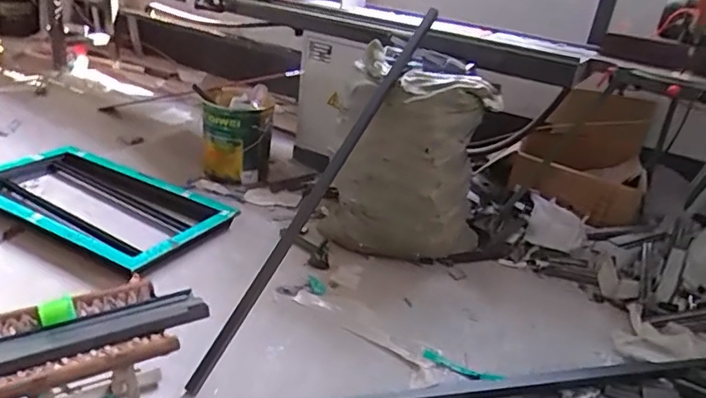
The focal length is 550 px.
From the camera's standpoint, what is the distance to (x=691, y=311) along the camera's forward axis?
5.656ft

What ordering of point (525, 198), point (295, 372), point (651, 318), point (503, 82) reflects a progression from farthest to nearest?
point (525, 198) → point (503, 82) → point (651, 318) → point (295, 372)

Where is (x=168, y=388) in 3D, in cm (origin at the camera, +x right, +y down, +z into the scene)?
(-43.0, 43.9, 127.8)

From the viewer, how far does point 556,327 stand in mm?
1639

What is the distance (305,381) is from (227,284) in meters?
0.468

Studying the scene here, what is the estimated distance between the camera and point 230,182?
2255 millimetres

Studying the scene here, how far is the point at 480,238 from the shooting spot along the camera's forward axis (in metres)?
1.961

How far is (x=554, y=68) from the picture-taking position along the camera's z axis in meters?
1.795

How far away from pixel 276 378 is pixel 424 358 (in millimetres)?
393

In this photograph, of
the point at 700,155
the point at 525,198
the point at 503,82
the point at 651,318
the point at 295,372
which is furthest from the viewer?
the point at 700,155

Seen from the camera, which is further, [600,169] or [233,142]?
[600,169]

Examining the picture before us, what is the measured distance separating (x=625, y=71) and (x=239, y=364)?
150.5cm

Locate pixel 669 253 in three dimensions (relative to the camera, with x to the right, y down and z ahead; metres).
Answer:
(1.096, 0.187, 1.901)

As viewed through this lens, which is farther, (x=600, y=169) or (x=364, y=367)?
(x=600, y=169)

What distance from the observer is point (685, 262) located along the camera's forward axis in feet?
6.202

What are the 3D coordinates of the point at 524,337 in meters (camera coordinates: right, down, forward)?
(0.479, 0.387, 1.532)

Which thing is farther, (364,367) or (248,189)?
(248,189)

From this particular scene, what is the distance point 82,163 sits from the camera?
7.084 feet

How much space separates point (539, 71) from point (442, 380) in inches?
41.24

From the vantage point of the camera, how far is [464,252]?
1.902m

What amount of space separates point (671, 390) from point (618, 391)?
142 mm

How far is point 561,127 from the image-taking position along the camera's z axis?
2.442 meters

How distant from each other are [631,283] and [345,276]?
96.6cm
